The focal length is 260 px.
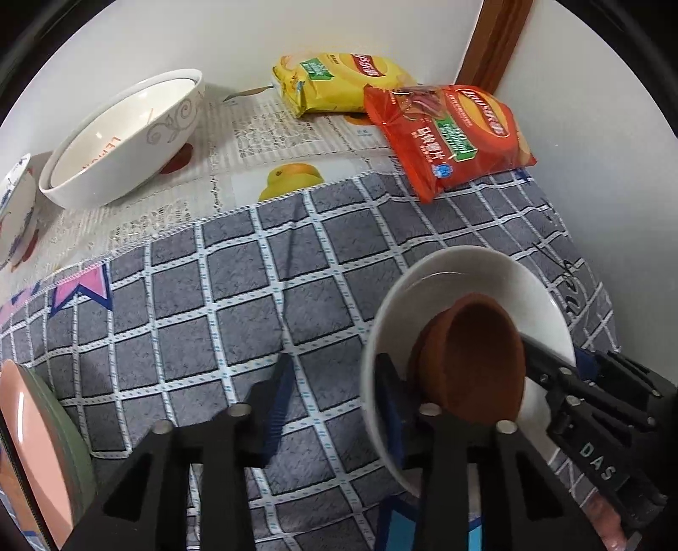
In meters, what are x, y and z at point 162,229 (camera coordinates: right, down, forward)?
(-0.128, -0.049, 0.159)

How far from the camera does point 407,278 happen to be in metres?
0.10

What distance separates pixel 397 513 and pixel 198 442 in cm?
12.4

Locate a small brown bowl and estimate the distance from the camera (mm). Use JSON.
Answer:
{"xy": [479, 360], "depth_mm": 112}

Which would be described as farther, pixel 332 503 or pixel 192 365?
pixel 192 365

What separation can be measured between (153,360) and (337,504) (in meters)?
0.14

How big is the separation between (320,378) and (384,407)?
0.06 meters

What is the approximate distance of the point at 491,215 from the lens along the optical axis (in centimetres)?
20.5

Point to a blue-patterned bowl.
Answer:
[15,212]

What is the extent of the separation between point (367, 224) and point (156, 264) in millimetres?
151

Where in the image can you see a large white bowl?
(123, 140)

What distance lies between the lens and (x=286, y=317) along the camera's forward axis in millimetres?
148

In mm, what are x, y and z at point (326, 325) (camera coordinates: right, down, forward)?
(-4, 18, 150)

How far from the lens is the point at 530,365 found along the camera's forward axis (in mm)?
108

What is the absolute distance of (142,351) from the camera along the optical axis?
0.13 metres

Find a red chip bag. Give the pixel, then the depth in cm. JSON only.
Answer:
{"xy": [449, 136], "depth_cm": 16.6}

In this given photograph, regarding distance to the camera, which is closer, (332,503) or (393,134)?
(332,503)

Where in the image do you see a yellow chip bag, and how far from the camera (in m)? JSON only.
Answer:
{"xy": [339, 81], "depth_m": 0.196}

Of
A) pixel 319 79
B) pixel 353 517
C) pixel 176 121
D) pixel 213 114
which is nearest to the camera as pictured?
pixel 353 517

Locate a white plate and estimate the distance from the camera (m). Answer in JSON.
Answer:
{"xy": [458, 276], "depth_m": 0.121}

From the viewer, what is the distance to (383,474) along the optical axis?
0.12m

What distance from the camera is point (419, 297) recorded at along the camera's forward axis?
11.7 cm

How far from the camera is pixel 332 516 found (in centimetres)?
10.6
